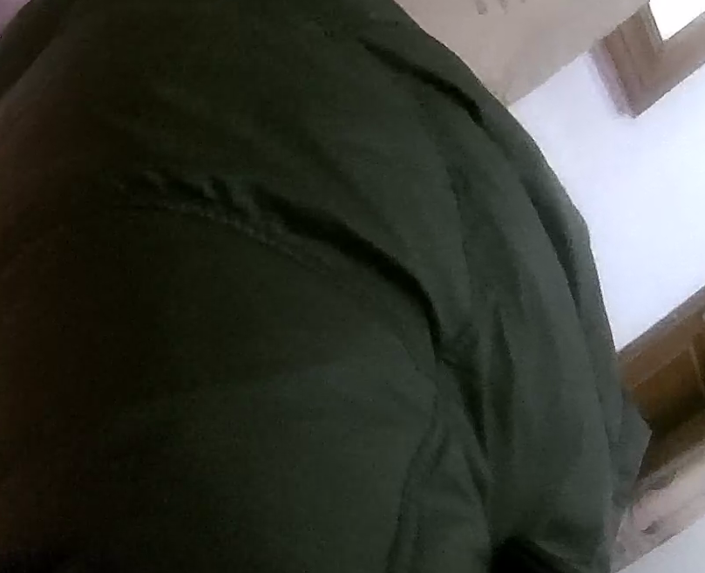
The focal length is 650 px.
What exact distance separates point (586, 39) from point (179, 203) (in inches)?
20.23

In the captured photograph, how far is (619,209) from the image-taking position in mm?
751

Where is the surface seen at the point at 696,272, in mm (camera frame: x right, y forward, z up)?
(550, 938, 41)

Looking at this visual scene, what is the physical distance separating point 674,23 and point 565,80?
0.14 metres

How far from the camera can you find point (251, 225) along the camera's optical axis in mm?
107

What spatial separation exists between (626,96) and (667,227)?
276mm

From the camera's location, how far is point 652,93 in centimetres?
60.7

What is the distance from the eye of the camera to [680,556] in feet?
4.82

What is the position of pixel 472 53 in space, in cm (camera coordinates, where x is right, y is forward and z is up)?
(9.4, 47.5, 18.1)

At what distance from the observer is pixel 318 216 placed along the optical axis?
4.29 inches

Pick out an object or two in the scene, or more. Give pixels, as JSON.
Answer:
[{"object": "dark green padded jacket", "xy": [260, 346]}]

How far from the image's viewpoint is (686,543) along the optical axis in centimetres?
147.8

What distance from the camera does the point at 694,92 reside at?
65.0 cm

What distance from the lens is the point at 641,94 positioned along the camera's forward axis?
60.4 cm
